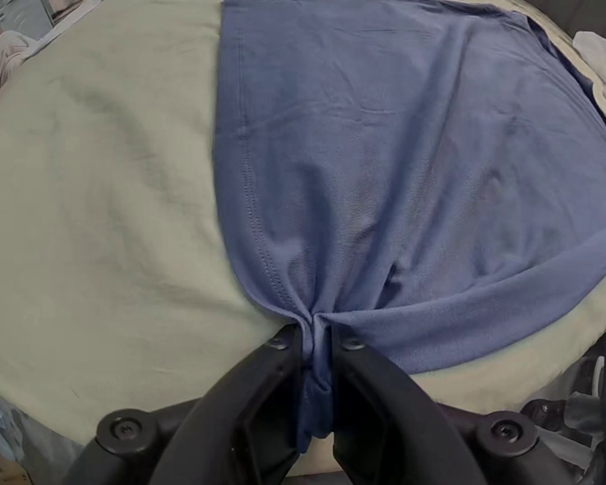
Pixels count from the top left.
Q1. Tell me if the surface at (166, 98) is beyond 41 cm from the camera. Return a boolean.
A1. False

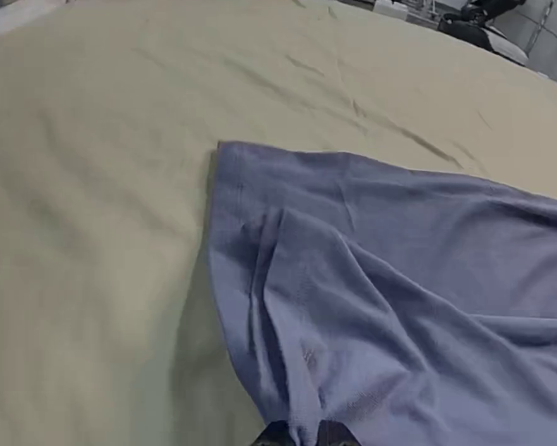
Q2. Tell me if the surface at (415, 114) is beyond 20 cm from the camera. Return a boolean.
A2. True

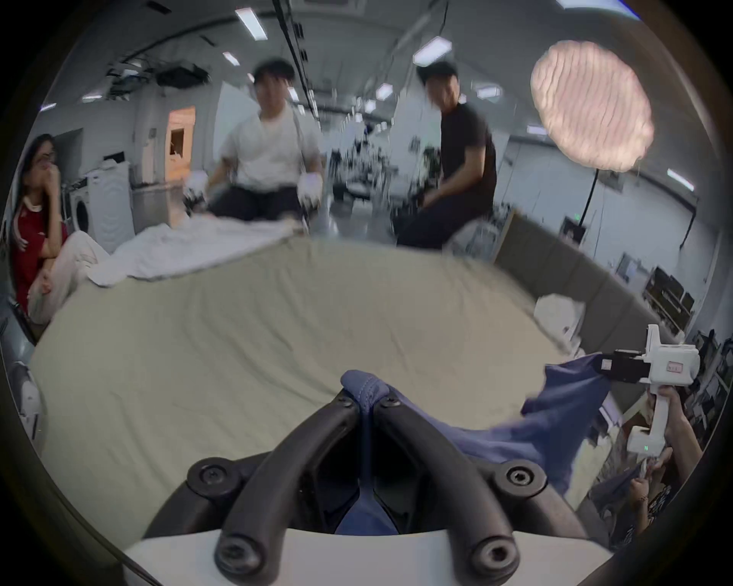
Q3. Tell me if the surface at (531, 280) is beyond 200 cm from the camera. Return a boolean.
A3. False

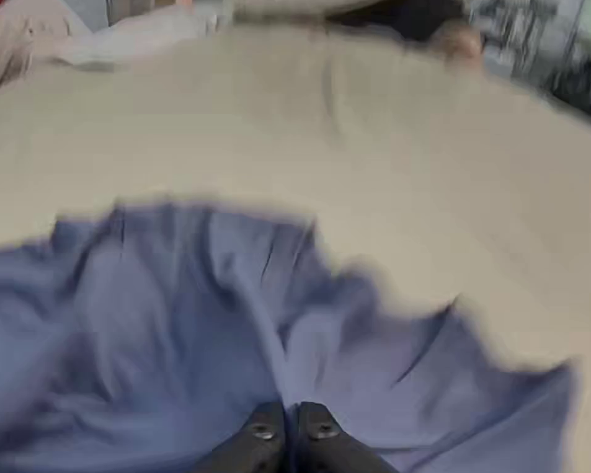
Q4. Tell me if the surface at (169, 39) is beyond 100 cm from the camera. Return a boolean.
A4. False

